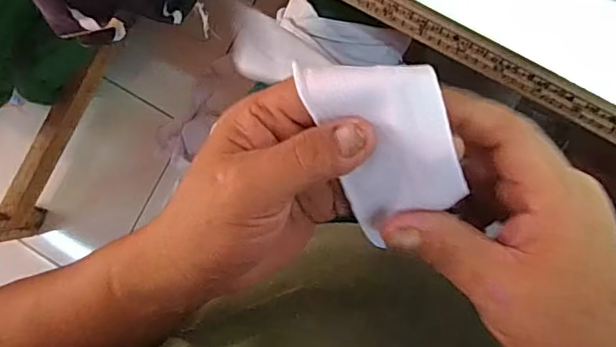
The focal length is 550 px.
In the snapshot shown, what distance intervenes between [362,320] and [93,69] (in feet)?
3.097

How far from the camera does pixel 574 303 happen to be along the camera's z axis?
0.759ft

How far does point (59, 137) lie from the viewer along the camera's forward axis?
110.5 cm

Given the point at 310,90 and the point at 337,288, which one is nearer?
the point at 310,90

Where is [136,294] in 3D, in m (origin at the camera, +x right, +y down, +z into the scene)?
(-0.086, 0.060, 0.274)

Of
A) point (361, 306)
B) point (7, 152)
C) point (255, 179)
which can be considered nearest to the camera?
point (255, 179)

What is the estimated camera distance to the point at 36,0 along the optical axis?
1.239ft

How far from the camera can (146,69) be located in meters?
1.172

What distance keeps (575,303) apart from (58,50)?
993 mm

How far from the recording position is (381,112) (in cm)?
23.3

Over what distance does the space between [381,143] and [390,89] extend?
2.4 cm

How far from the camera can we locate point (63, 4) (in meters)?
0.383

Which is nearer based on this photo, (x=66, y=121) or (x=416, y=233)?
(x=416, y=233)

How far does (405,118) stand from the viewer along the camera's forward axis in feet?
0.755

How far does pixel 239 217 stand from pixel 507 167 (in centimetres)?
11.7

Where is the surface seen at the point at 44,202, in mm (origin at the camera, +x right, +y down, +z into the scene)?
(-581, 64, 1201)

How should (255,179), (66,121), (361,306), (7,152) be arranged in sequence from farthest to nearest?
(7,152), (66,121), (361,306), (255,179)

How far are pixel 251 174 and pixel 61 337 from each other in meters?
0.145

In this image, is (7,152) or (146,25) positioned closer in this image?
(146,25)

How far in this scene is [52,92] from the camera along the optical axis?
40.15 inches

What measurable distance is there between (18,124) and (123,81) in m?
0.293

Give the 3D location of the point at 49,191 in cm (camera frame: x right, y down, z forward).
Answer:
(-57.0, 4.1, 120.2)

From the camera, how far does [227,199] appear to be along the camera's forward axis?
0.232 metres
